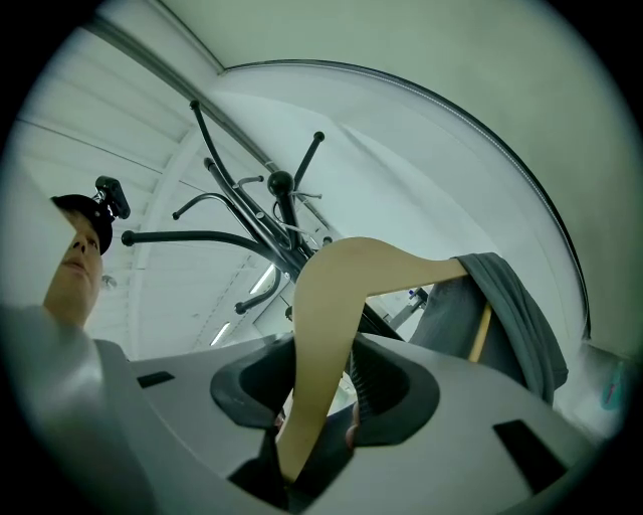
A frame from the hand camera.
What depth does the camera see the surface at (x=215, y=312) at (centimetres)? 292.4
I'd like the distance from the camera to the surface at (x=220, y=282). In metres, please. 2.534
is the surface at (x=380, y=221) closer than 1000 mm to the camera yes
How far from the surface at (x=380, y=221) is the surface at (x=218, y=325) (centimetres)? 443.9
